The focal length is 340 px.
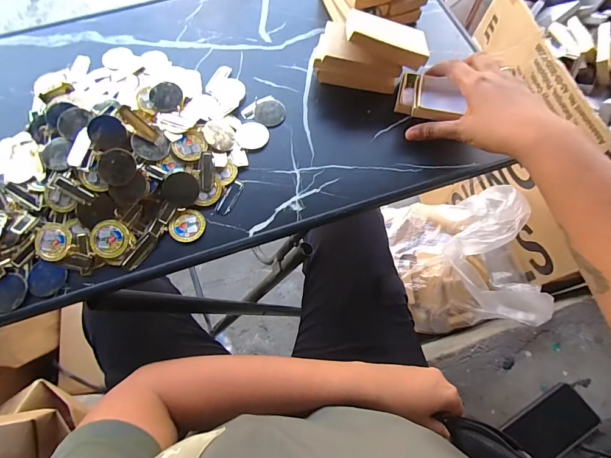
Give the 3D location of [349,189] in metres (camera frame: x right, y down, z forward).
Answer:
(0.046, -0.043, 0.379)

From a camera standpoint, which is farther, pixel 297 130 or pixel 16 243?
pixel 297 130

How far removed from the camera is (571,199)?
0.30 meters

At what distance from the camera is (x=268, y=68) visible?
43.9 cm

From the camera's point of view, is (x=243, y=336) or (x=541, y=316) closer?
(x=541, y=316)

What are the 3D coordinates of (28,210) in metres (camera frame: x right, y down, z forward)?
(-0.282, -0.019, 0.320)

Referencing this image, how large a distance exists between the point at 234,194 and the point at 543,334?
65.0 centimetres

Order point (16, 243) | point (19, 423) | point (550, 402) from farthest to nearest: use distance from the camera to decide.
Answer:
point (550, 402)
point (19, 423)
point (16, 243)

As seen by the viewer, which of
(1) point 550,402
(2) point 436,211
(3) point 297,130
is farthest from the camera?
(2) point 436,211

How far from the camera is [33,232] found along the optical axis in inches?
12.33

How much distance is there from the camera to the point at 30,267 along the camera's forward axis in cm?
30.6

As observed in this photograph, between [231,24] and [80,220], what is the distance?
0.33m

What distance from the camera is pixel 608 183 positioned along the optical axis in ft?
0.95

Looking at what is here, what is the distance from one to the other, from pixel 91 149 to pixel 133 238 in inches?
3.88

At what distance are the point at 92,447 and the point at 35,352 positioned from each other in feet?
2.10

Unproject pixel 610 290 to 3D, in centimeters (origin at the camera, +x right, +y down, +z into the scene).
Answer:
(23.6, 4.9, 28.7)

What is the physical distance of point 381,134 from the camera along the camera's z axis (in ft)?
1.35

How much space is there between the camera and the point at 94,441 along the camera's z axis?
0.23 metres

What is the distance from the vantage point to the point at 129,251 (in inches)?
12.81

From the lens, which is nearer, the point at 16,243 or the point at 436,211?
the point at 16,243

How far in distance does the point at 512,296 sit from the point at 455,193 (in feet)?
1.19

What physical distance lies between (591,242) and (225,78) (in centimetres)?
40.5

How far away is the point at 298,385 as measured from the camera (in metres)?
0.31
